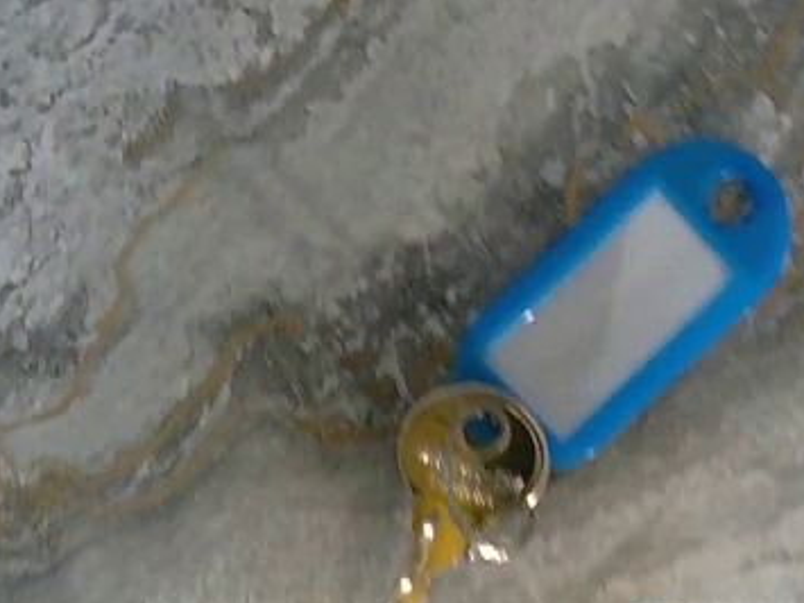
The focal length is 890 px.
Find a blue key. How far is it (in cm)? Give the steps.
Location: (682, 245)
Edges: (521, 400), (767, 169)
Span in pixels = sqrt((767 - 521)^2 + (400 - 169)^2) = 337 px
Actual span ≈ 4.1 cm
Depth = focal length * actual span / span in pixels = 890 * 4.1 / 337 = 10.8 cm
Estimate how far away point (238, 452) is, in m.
0.11
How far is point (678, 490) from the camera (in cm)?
11.5
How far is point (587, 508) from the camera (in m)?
0.12
